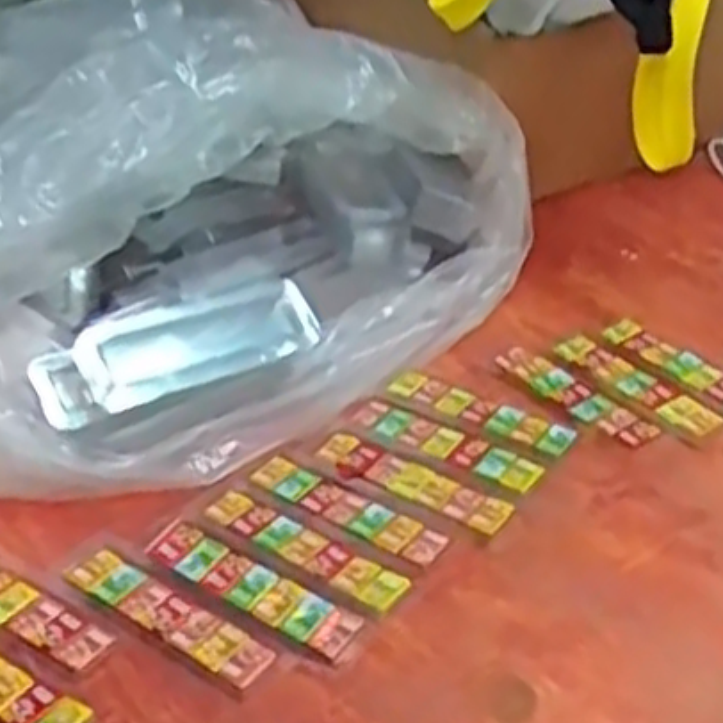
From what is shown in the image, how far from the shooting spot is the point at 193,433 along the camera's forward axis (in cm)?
66.2

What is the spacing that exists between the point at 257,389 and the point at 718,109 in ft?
1.59

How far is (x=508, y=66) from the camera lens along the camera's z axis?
2.728ft

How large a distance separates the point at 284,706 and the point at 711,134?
0.64 m

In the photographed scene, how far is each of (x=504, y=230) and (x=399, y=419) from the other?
19.3 centimetres

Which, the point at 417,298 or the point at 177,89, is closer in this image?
the point at 177,89

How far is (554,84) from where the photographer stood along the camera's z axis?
870 mm

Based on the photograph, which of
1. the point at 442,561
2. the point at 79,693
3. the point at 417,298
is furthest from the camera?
the point at 417,298

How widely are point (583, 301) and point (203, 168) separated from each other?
28.2cm

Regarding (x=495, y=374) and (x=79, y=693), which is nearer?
(x=79, y=693)

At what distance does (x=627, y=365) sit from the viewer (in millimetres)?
731

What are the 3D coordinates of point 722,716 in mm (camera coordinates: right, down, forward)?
(160, 158, 511)

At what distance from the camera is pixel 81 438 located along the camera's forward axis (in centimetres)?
62.4

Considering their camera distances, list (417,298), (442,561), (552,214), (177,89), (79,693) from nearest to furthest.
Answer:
(79,693) → (442,561) → (177,89) → (417,298) → (552,214)

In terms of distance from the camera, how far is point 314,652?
0.54 metres

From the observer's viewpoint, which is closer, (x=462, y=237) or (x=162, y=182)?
(x=162, y=182)

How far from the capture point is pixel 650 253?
0.87 m

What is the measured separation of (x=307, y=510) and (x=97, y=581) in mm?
113

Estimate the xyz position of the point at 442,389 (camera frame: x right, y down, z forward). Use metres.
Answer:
(0.049, 0.017, 0.703)

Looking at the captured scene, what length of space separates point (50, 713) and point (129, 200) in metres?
0.30

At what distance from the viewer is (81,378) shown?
0.65m

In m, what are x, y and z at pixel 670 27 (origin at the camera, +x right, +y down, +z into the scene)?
(0.194, -0.210, 0.725)

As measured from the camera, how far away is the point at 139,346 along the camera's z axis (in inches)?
26.03
